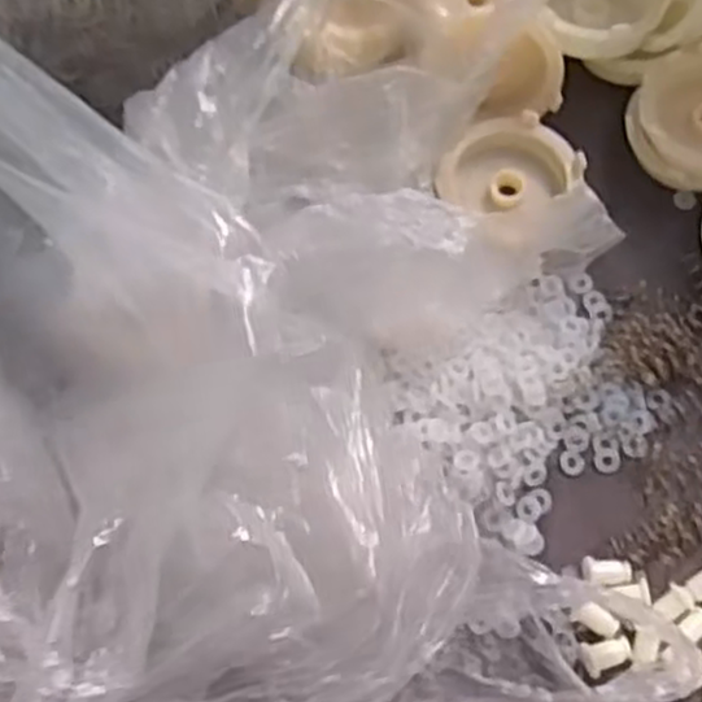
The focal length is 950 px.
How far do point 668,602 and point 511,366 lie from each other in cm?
9.8

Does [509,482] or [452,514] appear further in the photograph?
[509,482]

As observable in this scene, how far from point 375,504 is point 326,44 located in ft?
0.62

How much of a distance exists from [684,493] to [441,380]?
97 millimetres

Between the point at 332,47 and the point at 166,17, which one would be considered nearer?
the point at 166,17

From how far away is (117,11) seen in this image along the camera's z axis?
0.32 meters

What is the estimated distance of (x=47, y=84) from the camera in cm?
30.1

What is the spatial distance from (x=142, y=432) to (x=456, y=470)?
11.1 centimetres

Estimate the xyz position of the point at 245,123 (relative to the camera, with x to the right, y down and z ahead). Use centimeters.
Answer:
(-3.7, -7.9, 33.0)

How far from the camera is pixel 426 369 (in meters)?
0.36

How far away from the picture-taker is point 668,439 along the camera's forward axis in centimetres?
35.2

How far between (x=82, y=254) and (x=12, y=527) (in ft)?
0.30

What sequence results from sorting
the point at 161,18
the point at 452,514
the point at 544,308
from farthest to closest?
the point at 544,308, the point at 161,18, the point at 452,514

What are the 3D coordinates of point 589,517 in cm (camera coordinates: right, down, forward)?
(8.7, 6.0, 34.7)

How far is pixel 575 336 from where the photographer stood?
36.6cm

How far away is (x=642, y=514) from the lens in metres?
0.35

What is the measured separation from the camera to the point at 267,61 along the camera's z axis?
0.33 metres

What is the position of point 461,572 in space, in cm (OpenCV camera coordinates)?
(3.3, 6.6, 28.7)

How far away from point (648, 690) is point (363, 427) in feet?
0.42

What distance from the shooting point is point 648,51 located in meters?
0.39

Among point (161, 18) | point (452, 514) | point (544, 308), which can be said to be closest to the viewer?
point (452, 514)

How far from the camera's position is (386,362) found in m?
0.36

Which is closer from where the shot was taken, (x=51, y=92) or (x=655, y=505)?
(x=51, y=92)
